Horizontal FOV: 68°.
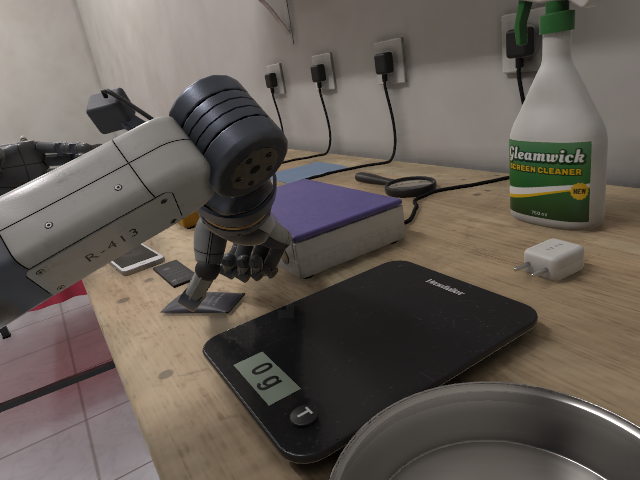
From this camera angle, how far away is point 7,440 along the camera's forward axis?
1765mm

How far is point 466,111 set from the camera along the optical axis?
83.1 centimetres

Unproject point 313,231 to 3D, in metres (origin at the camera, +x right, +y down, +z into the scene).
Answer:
(-0.007, -0.009, 0.499)

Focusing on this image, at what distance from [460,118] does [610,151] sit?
267 millimetres

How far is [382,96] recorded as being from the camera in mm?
1007

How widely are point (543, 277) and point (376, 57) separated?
649 mm

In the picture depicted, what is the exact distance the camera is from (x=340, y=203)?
577 mm

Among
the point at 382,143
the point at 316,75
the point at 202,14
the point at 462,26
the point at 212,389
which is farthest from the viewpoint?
the point at 202,14

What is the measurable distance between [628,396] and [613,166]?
1.539 ft

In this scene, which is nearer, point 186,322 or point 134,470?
point 186,322

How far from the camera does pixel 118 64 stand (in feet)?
10.259

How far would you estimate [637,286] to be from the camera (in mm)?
395

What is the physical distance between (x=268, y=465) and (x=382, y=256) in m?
0.305

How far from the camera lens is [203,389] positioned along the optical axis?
0.357 metres

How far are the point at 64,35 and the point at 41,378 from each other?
284.9 cm

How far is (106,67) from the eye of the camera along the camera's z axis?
3.511 meters

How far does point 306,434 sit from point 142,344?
229 mm

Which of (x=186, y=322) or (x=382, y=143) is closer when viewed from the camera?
(x=186, y=322)

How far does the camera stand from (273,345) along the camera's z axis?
0.366 m

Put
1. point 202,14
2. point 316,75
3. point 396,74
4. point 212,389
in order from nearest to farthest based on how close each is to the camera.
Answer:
point 212,389 → point 396,74 → point 316,75 → point 202,14

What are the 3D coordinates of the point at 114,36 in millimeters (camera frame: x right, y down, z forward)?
(-1297, -1284, 2970)

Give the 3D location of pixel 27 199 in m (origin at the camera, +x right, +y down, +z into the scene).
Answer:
(-0.156, -0.022, 0.251)

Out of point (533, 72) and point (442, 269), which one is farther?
point (533, 72)
